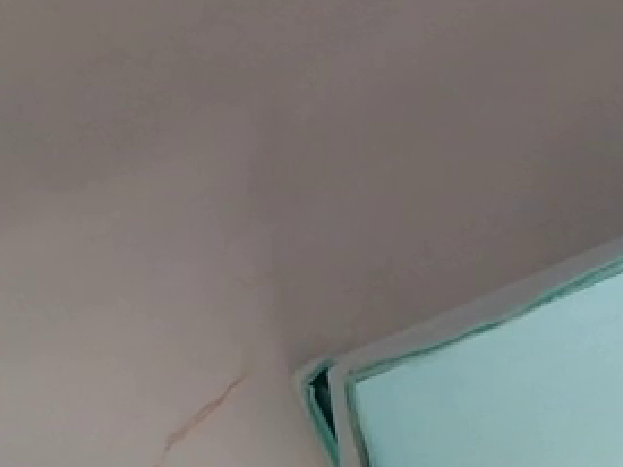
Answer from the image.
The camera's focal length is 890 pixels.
sensor-to-point [359, 311] distance: 230 mm
point [50, 46] camera depth: 240 mm
point [603, 180] z-depth: 236 mm
